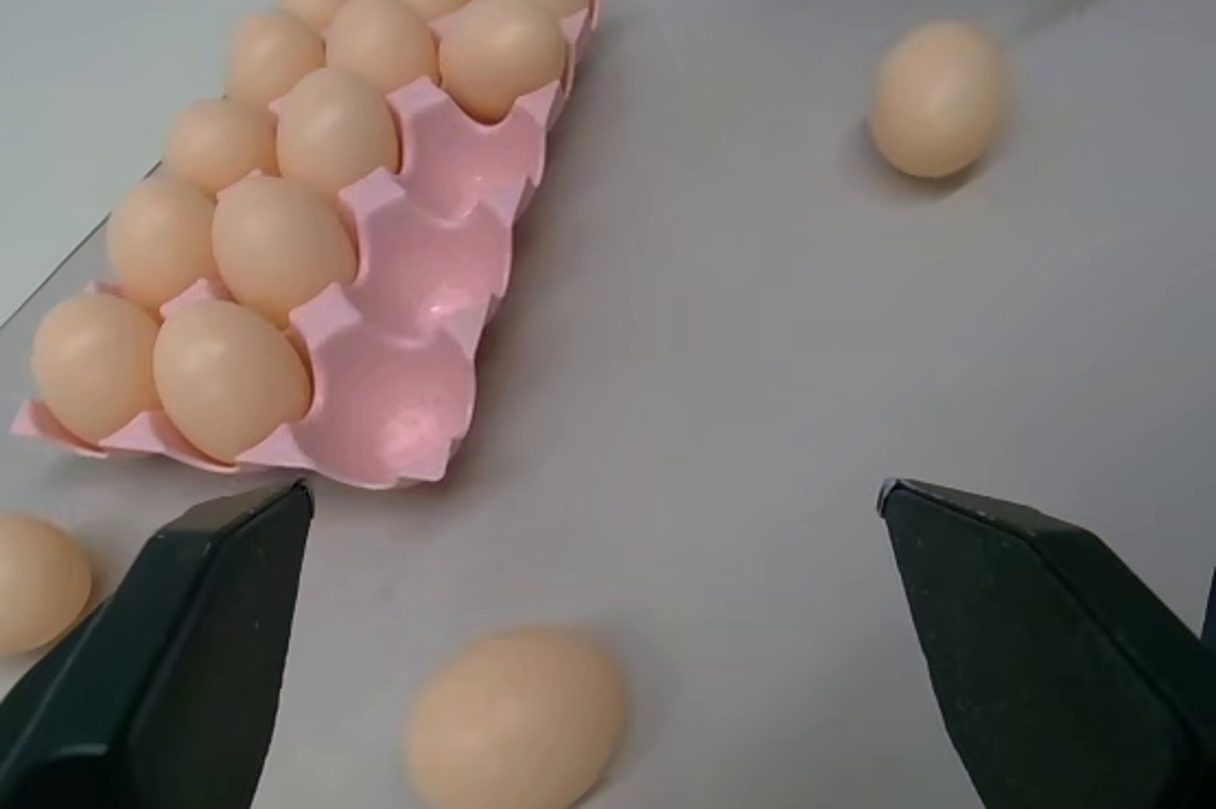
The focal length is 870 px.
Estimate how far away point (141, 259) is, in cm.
25.0
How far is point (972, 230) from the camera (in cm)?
24.1
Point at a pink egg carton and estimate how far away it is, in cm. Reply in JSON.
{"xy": [388, 339], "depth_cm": 23.7}
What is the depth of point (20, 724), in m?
0.061
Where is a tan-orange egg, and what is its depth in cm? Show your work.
Pixel: (232, 379)
Endpoints: (184, 306), (265, 436)
Apparent size = √((265 − 184)² + (436 − 306)²) = 153 px
Physical size ≈ 4.0 cm
Distance = focal length × physical size ÷ apparent size = 870 × 4.0 ÷ 153 = 22.7 cm
